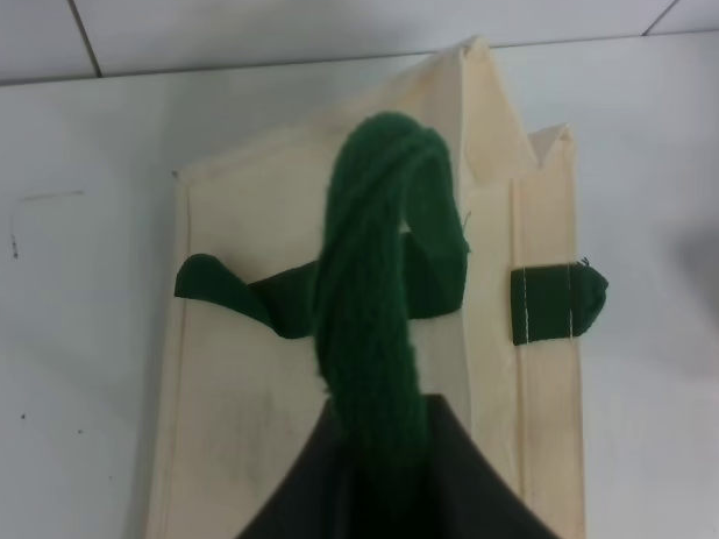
Point to the bag. If it isn't there, say "absent". Answer: (244,377)
Along the viewing direction, how far away is the spot at pixel (14,413)? Answer: 42.2 centimetres
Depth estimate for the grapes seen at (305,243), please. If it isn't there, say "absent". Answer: absent
